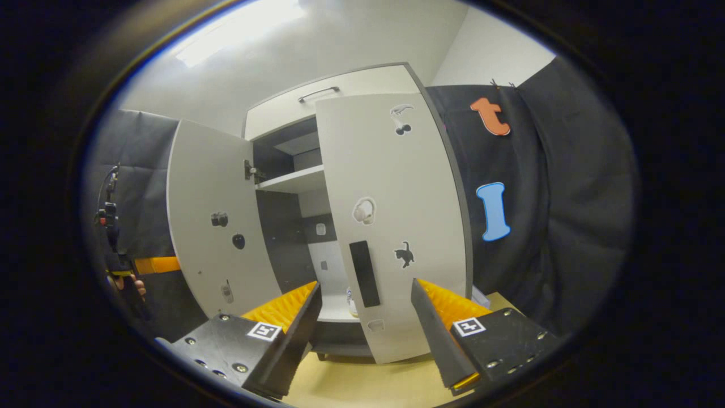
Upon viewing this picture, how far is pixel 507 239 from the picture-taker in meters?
0.684

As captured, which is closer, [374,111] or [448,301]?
[448,301]

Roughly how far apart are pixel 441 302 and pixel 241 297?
40.2 centimetres

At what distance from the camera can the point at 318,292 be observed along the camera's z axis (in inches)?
5.26

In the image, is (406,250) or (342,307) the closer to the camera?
(406,250)

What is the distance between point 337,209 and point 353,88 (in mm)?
357

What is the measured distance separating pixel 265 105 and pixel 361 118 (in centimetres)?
35.1

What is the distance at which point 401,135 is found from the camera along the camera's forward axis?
32.8 centimetres

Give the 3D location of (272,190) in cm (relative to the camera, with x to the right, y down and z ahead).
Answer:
(-28.4, -6.4, 51.3)

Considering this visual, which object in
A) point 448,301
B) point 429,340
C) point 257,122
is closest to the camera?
point 429,340

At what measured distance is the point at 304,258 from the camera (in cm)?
64.0

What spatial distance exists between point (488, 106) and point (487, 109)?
2.7 centimetres

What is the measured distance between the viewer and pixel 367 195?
32.6 cm

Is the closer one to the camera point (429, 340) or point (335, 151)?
point (429, 340)

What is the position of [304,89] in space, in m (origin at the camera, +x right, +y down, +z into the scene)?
(-0.172, -0.391, 0.397)

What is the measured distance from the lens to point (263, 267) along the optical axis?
0.398m

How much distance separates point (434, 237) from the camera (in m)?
0.327

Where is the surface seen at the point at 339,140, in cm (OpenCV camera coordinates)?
(-4.7, -14.9, 32.6)

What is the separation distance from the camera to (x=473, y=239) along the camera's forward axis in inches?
29.46

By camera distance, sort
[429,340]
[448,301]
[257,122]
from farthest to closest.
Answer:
[257,122], [448,301], [429,340]

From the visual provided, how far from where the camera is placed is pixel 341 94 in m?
0.377

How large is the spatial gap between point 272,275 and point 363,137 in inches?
17.72

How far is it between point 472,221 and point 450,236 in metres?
0.541
